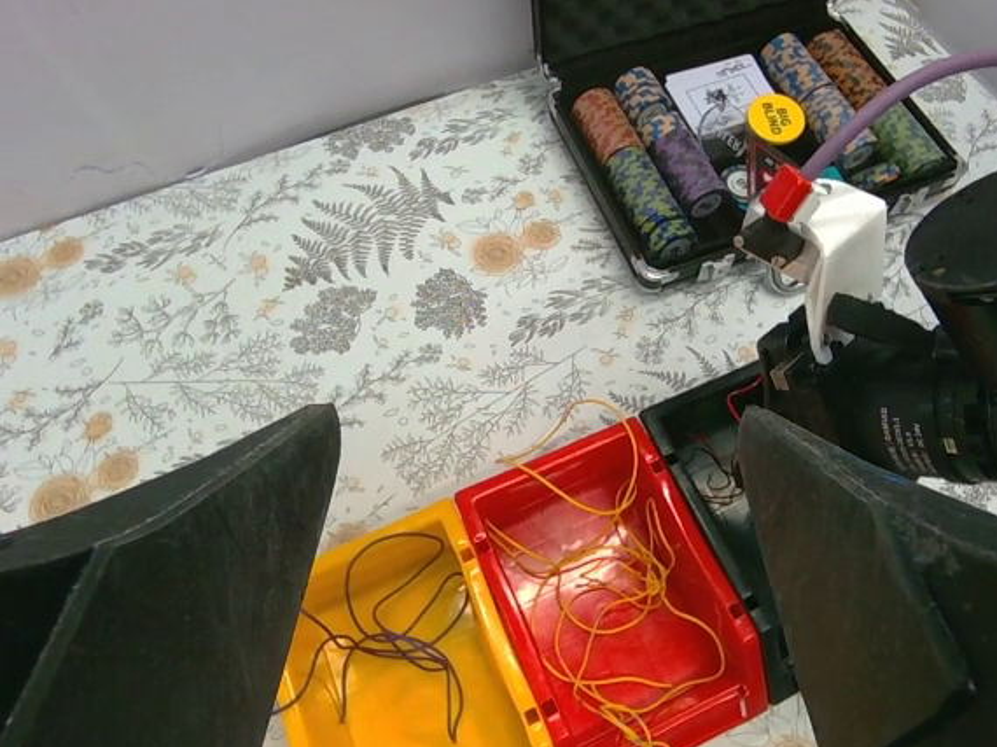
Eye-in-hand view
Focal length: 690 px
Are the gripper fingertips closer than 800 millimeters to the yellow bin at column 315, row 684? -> Yes
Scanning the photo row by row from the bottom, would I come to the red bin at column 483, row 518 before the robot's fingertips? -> Yes
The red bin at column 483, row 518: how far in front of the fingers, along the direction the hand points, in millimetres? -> 97
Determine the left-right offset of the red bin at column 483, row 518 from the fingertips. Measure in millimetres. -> left 36
